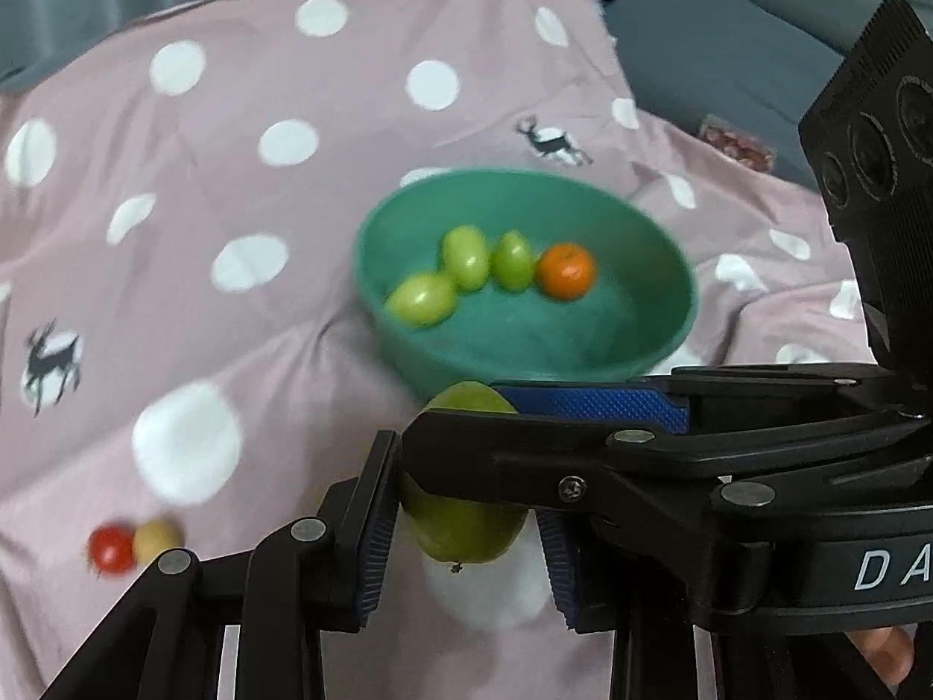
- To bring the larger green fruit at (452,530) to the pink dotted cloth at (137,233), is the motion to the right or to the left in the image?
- left
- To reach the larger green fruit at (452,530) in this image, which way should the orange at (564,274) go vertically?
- down
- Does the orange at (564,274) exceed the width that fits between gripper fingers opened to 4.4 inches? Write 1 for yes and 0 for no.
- 0
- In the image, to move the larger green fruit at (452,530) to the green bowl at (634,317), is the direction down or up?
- up
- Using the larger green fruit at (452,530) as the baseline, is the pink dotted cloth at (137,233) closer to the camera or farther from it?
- farther
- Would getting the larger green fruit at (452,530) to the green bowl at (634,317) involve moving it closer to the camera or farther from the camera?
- farther
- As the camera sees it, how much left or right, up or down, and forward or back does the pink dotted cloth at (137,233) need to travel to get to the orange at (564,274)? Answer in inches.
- right by 15.5 inches, down by 2.1 inches and back by 1.4 inches
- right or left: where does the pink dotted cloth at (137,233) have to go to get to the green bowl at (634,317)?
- right
